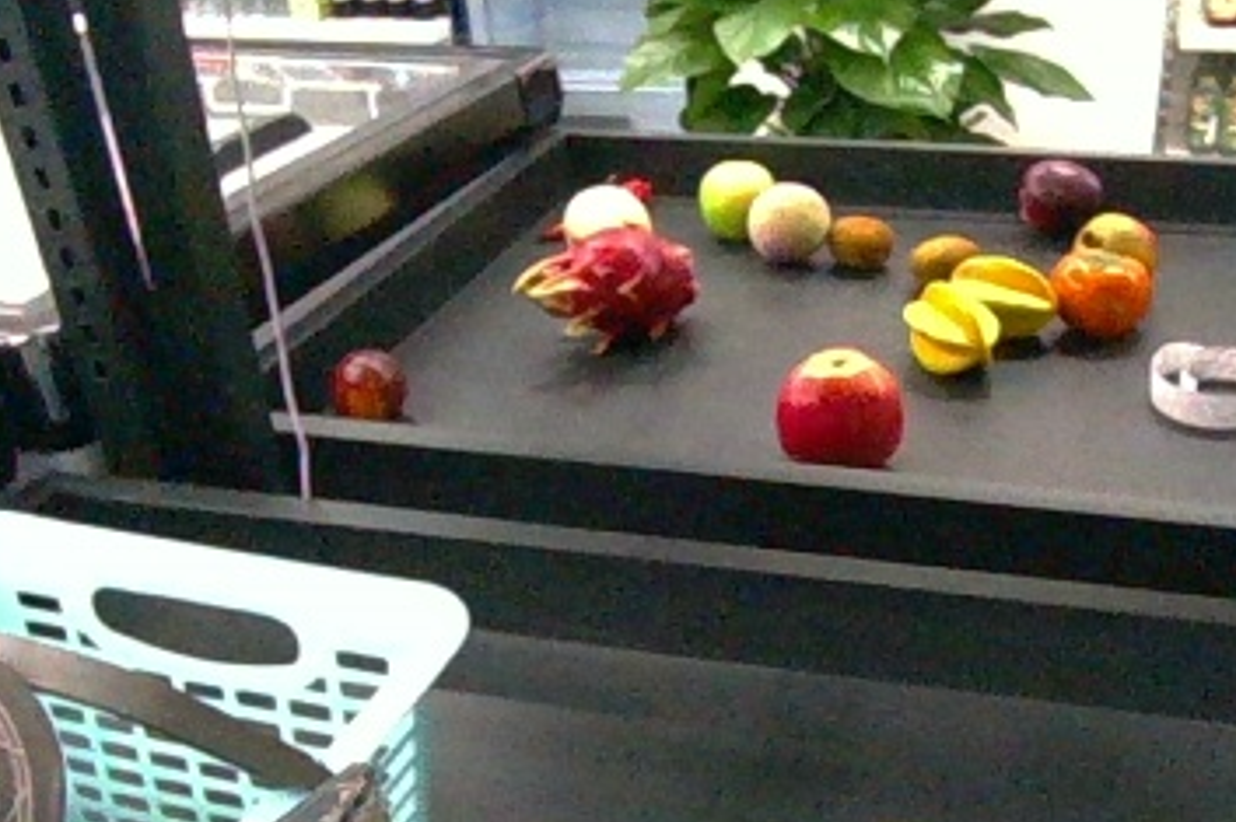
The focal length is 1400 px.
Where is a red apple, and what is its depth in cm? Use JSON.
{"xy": [835, 400], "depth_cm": 101.0}
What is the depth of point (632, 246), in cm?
124.3
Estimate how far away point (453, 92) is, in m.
1.602
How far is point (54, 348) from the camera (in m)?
0.954
